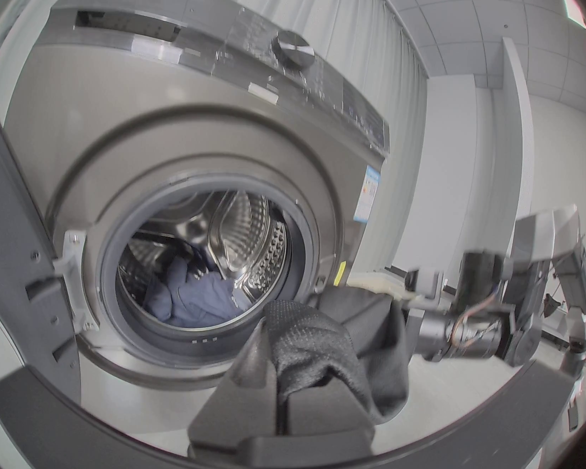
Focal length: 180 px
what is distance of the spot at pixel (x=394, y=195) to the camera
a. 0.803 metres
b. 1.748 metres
b
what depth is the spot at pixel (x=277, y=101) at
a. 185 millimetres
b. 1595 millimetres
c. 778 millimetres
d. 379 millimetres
a
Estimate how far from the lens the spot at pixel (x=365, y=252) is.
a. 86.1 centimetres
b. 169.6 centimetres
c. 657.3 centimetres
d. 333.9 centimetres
b
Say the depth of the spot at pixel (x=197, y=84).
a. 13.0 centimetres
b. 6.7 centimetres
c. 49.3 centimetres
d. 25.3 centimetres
a
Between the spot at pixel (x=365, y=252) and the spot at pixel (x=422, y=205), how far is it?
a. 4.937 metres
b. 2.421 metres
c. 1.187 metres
c
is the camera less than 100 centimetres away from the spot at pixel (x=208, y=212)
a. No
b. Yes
b
